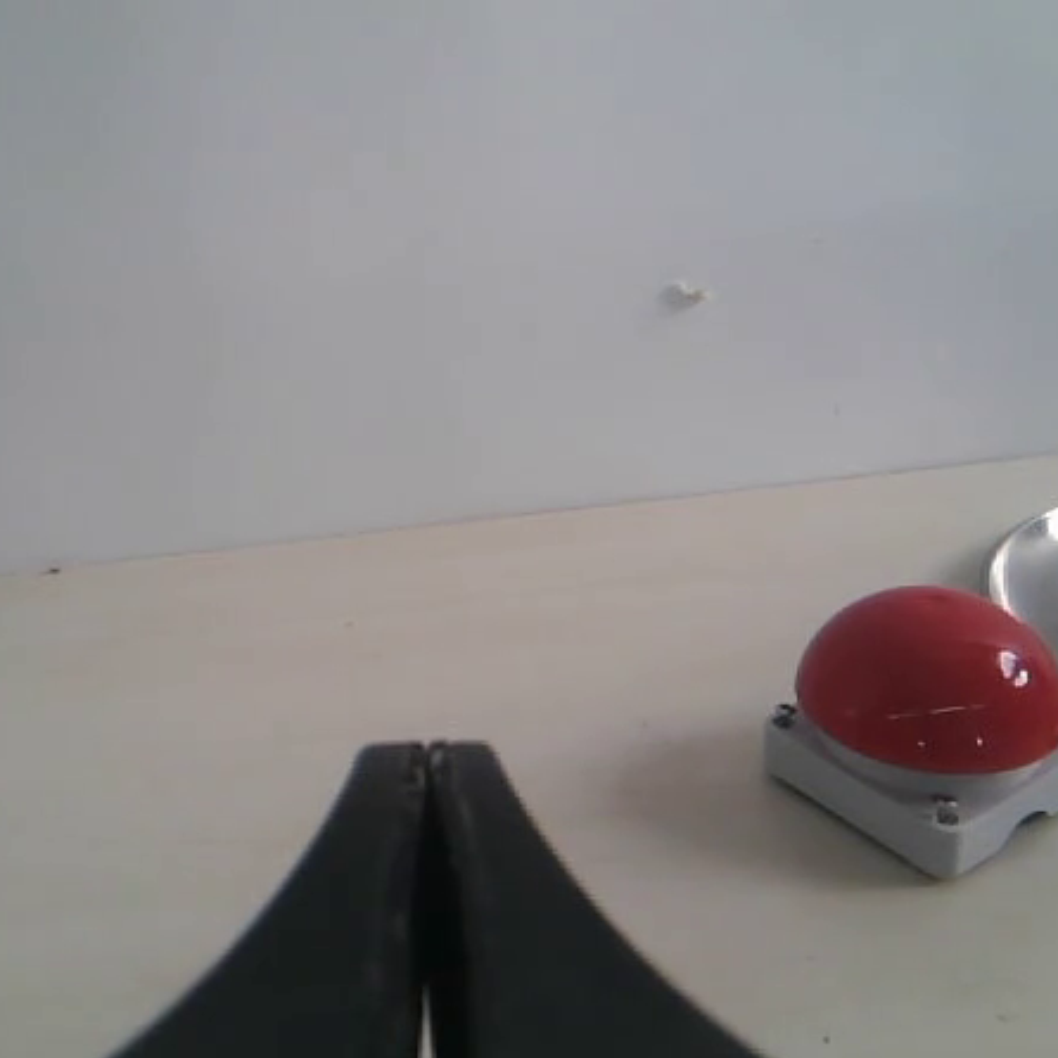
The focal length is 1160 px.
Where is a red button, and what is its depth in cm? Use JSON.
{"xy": [923, 677], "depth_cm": 40.1}
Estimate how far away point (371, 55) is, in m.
0.584
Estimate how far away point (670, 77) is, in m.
0.593
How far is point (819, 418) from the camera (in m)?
0.685
